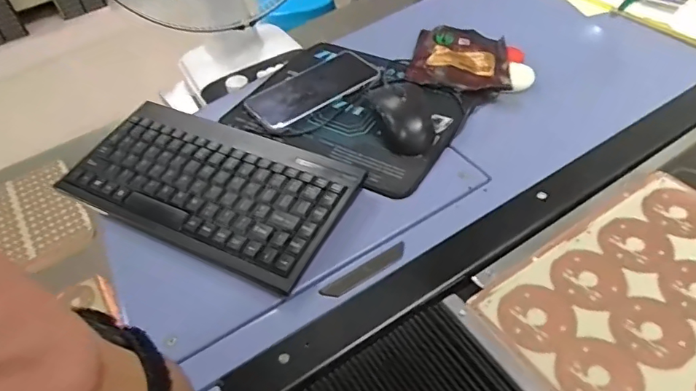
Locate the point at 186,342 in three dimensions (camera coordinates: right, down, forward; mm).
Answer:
(-129, 118, 388)

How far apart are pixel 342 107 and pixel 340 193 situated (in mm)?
160

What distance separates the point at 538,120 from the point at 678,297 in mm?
234

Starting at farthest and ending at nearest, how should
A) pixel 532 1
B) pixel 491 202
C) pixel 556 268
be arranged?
pixel 532 1 → pixel 491 202 → pixel 556 268

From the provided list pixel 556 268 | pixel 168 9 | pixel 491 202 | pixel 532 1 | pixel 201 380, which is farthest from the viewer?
pixel 168 9

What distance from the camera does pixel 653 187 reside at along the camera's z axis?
1.495 ft

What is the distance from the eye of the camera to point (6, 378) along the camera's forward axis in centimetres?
8.8

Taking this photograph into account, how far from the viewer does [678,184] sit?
45.4 cm

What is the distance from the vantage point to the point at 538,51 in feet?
2.120

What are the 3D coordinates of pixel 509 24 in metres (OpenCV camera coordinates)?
(0.226, -0.239, 0.683)

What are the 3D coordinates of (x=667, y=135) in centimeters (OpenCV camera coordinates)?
(32.8, -6.1, 50.0)

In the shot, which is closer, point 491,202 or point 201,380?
point 201,380

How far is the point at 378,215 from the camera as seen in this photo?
0.458m

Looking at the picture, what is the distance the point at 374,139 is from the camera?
21.10 inches

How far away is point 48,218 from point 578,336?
0.863 meters

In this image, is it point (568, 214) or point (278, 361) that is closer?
point (278, 361)

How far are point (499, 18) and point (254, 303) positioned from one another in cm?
53.2

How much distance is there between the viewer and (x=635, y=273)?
1.306 ft

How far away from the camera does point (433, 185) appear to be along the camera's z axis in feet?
1.584

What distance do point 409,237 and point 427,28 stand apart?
1.279 ft

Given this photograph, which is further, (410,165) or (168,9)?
(168,9)

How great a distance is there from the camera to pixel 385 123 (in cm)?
53.1

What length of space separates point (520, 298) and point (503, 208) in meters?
0.098
